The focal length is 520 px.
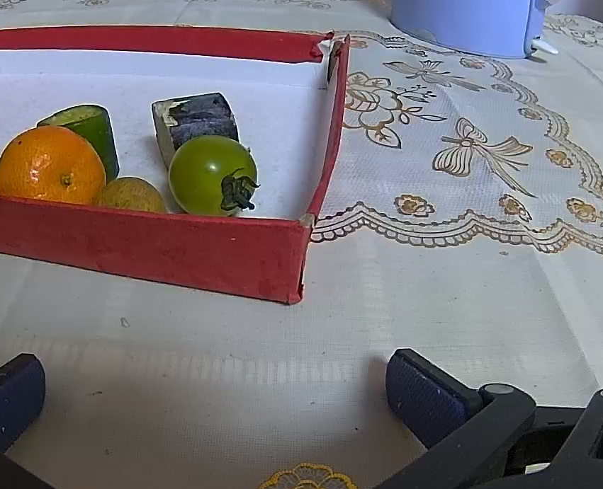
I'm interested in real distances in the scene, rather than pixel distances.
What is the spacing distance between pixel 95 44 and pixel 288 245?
23.6 centimetres

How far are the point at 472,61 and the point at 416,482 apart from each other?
1.361ft

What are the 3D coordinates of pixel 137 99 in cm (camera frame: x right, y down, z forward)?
(-9.4, -8.5, 29.0)

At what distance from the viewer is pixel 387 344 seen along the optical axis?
0.556ft

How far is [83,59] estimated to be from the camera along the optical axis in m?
0.313

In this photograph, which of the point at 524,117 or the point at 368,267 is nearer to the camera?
the point at 368,267

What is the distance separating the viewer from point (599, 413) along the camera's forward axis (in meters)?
0.080

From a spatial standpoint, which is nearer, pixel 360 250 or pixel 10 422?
pixel 10 422

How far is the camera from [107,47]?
31.0cm

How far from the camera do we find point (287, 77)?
311 mm

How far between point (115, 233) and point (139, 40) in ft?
0.638

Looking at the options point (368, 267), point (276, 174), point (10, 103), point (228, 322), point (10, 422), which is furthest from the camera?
point (10, 103)

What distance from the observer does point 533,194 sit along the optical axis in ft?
0.829

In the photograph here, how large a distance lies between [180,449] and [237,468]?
0.016 m

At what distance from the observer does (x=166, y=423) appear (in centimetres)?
13.8

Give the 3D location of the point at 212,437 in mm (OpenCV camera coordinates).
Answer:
(-23, 53, 136)

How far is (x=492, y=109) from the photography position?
32.8cm

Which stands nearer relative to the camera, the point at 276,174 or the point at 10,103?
the point at 276,174

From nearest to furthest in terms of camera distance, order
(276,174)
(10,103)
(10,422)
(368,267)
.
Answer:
(10,422), (368,267), (276,174), (10,103)

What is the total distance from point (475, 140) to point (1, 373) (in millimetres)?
263

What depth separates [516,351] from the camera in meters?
0.171

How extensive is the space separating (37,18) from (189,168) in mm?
385

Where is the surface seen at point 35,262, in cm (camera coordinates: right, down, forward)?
(-10.0, 0.7, 18.2)
